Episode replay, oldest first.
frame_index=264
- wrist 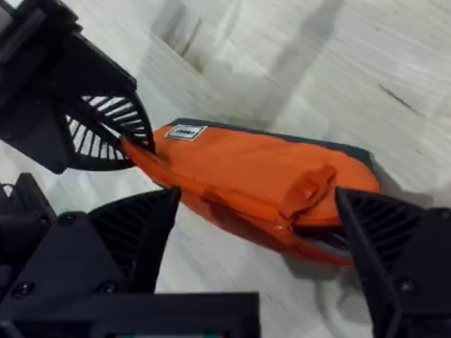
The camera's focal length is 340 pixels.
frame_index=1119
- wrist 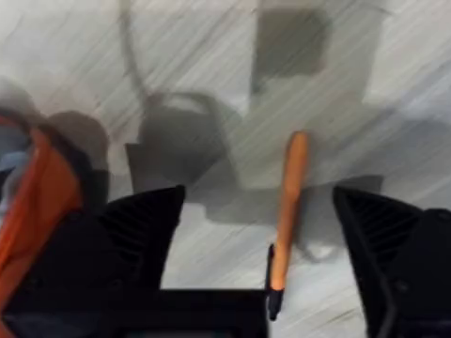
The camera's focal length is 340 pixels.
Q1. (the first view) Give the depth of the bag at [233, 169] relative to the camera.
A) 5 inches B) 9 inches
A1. B)

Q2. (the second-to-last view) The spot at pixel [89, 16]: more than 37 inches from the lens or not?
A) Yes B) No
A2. B)

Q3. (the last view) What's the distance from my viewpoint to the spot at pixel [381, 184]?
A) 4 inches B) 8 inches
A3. B)

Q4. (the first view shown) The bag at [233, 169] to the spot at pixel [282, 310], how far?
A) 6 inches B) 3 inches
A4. A)

